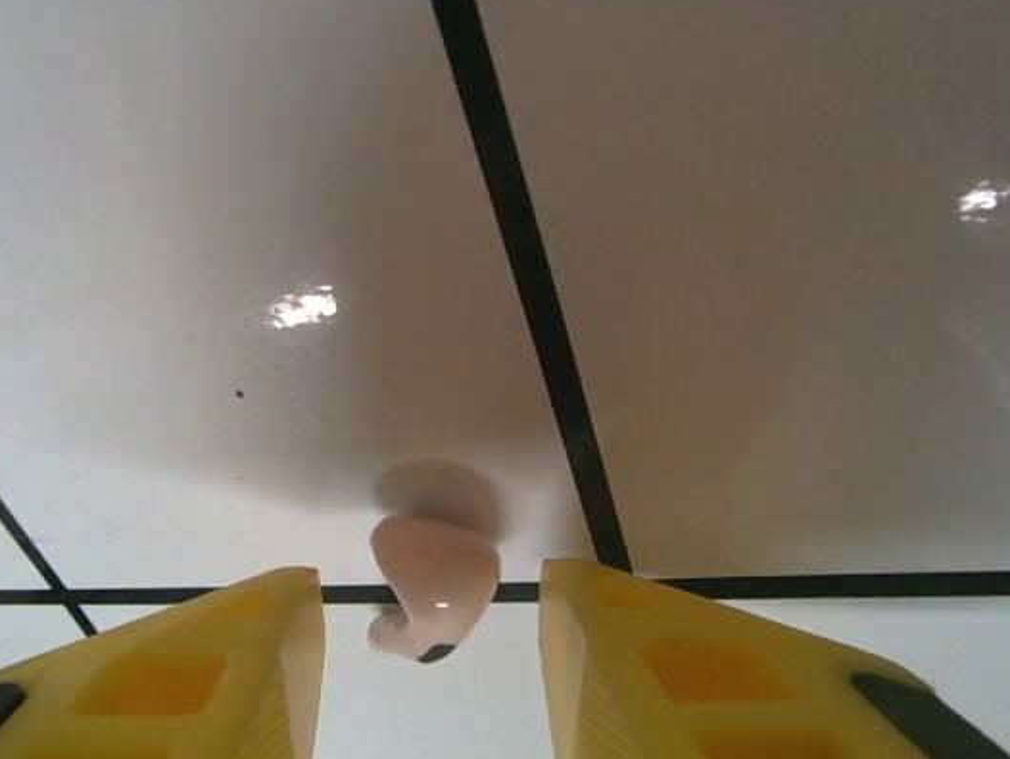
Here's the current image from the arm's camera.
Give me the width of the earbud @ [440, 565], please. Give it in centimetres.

1.3 centimetres.

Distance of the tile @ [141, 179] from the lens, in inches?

3.4 inches.

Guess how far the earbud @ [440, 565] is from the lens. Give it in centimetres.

9.3 centimetres.

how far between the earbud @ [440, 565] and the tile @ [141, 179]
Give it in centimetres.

5.8 centimetres.

